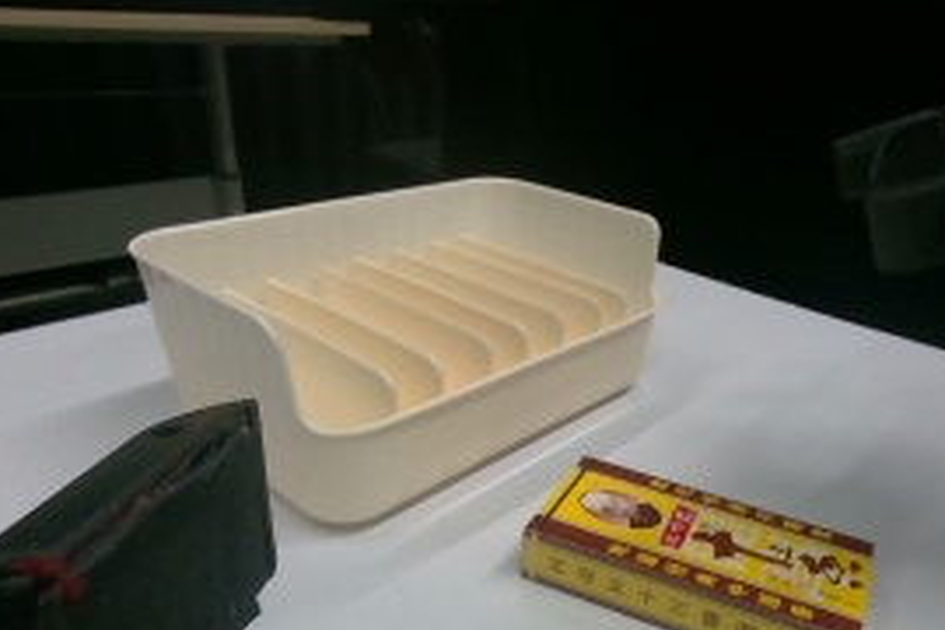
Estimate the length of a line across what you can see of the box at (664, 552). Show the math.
Physical span ≈ 11.8 cm
Edges: (541, 512), (866, 620)
Apparent span = √((866 − 541)² + (620 − 512)²) = 342 px
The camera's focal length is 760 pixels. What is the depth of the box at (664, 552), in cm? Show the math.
Distance = focal length × physical span / apparent span = 760 × 11.8 / 342 = 26.2 cm
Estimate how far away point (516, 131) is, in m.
1.51
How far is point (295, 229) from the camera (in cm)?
37.8
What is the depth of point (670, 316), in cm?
54.4
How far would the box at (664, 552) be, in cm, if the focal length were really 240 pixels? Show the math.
Distance = focal length × physical span / apparent span = 240 × 11.8 / 342 = 8.3 cm
